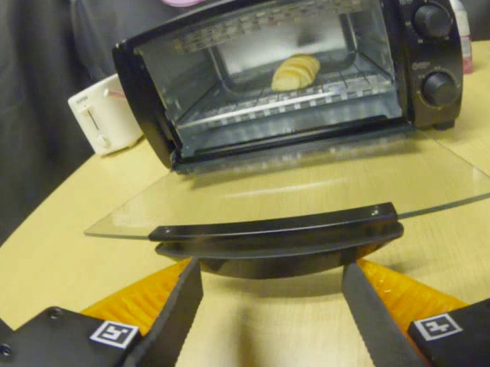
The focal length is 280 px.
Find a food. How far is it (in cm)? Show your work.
Location: (298, 70)
Edges: (274, 73), (316, 73)
Size in the image = 316 - 274 = 42 px
Actual size ~ 4.9 cm
Depth = focal length * actual size / size in the image = 280 * 4.9 / 42 = 32.7 cm
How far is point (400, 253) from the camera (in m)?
0.170
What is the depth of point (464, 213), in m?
0.179
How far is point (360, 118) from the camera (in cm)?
29.8
